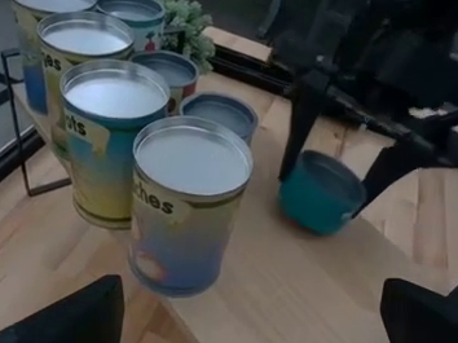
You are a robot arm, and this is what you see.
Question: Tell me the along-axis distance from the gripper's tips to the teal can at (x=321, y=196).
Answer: Approx. 8.6 inches

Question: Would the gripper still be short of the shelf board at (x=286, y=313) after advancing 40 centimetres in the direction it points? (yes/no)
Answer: No

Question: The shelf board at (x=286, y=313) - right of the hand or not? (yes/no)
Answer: Yes

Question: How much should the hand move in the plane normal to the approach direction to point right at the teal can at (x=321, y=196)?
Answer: 2.5 inches to the right / 1.3 inches down

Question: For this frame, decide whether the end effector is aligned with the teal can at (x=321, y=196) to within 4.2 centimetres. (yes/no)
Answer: No

